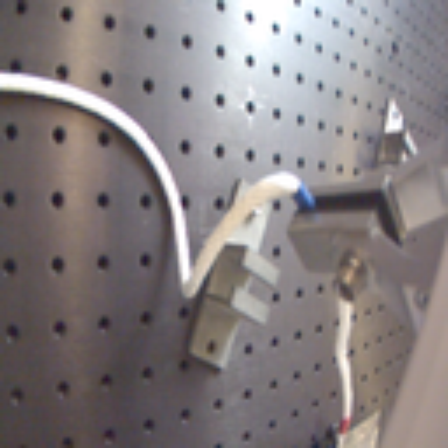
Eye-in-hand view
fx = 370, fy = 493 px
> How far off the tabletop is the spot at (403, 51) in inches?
~0.0 inches
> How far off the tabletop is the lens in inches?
~7.4 inches
